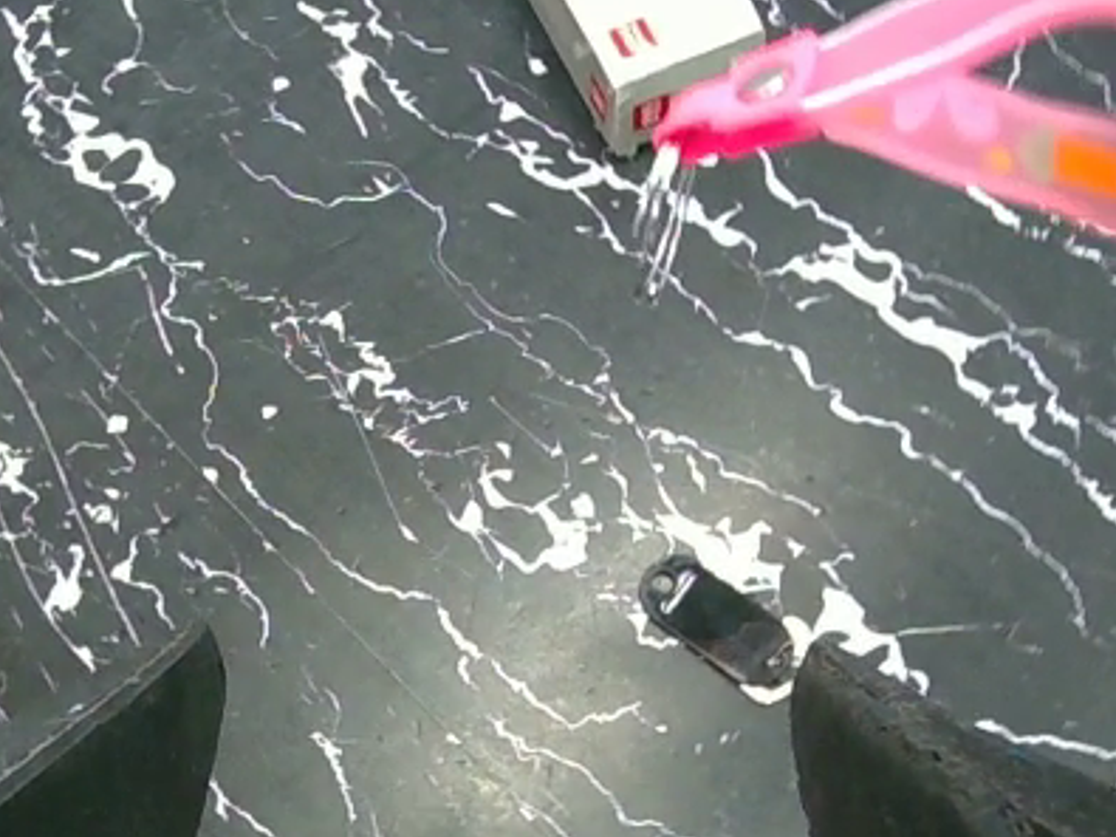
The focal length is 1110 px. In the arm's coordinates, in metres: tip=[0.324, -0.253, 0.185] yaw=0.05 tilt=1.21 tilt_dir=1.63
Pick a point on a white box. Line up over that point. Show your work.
White box: pixel (642, 9)
Going straight down, the gripper lands at: (522, 801)
Error right in the image ≈ 0.038 m
Error up in the image ≈ 0.239 m
Image right, in the arm's axes = (cos(yaw), sin(yaw)) = (cos(0.05), sin(0.05)) = (0.999, 0.050)
Image up, in the arm's axes = (-sin(yaw), cos(yaw)) = (-0.050, 0.999)
Move = error right · image right + error up · image up = 0.038 · (0.999, 0.050) + 0.239 · (-0.050, 0.999) = (0.026, 0.241) m
New position = tip + move = (0.324, -0.253) + (0.026, 0.241) = (0.350, -0.012) m
Length of the move = √(0.026² + 0.241²) = 0.242 m
Lined up before the move (within 0.02 m)? 0.242 ≥ 0.02, so no
